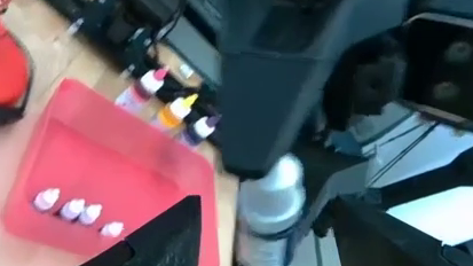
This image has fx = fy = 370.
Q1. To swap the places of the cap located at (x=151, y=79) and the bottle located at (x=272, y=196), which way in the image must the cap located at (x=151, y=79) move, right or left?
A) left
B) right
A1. B

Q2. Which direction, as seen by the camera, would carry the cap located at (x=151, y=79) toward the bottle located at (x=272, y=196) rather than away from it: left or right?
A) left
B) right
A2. B

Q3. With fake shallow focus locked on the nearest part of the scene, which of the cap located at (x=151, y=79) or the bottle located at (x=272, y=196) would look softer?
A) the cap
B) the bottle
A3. A

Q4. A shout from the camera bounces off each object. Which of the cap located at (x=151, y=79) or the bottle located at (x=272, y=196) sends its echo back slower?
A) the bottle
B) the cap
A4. B

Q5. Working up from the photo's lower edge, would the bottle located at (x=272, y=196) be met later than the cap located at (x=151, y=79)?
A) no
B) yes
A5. A

